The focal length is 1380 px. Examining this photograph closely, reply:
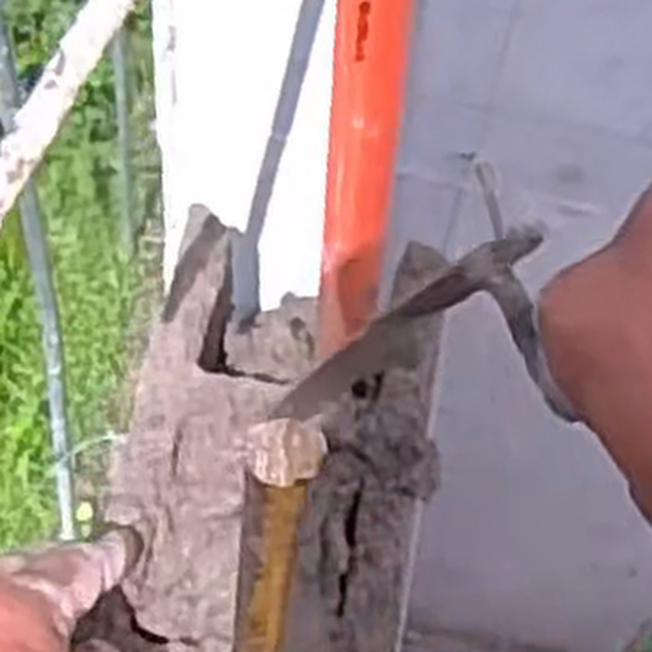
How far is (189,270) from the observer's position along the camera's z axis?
2.008 ft

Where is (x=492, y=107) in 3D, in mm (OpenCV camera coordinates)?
(75, -99, 621)

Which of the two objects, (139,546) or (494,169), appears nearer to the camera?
(139,546)

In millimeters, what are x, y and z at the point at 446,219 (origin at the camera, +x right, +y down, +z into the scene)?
(61, -54, 697)

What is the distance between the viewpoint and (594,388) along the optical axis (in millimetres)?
276

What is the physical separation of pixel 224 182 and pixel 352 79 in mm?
284

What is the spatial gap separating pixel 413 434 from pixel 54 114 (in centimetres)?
29.0

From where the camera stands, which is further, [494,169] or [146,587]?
[494,169]

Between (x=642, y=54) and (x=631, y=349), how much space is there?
1.086 feet

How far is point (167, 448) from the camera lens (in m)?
0.565

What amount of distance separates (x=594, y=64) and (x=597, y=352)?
336 mm

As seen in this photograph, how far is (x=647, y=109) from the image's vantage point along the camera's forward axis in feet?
1.981

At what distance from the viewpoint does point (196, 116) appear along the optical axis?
0.689 meters

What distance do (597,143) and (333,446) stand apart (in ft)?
0.623

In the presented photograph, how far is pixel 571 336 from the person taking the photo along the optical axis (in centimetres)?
28.1

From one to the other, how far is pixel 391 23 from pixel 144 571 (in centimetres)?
23.9

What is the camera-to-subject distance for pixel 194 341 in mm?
589

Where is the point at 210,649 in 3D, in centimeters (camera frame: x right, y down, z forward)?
(-4.4, 12.3, 52.9)

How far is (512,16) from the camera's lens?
563 mm

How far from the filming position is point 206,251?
2.009 ft
